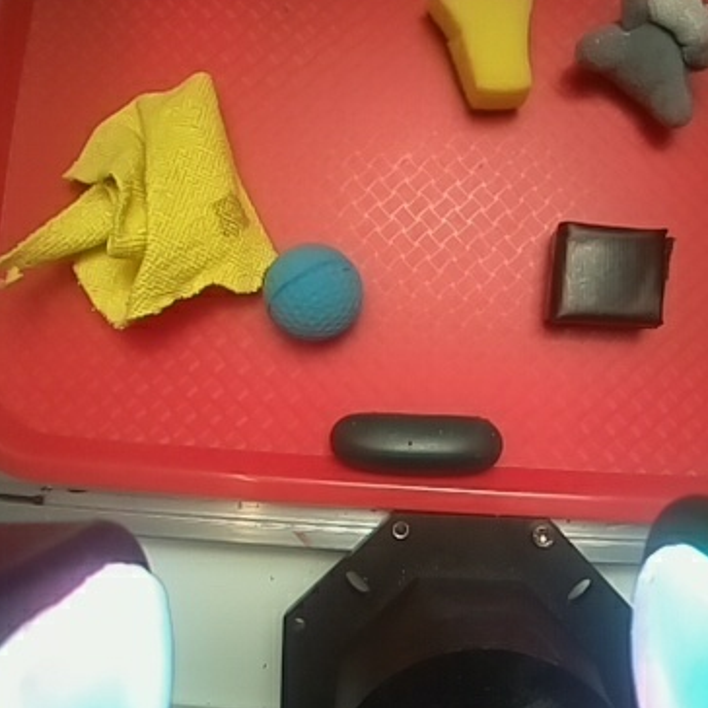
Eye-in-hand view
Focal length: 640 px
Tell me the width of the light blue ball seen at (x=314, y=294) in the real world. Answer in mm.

My estimate is 39 millimeters.

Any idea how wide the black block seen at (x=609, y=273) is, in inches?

1.9 inches or so.

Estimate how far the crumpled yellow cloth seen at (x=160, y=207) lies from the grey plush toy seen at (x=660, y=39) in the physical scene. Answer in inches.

It comes to 9.0 inches.

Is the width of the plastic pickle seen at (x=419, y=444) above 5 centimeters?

No.

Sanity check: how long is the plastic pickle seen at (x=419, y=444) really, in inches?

Looks like 2.8 inches.

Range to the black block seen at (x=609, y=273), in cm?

It's 26.6 centimeters away.

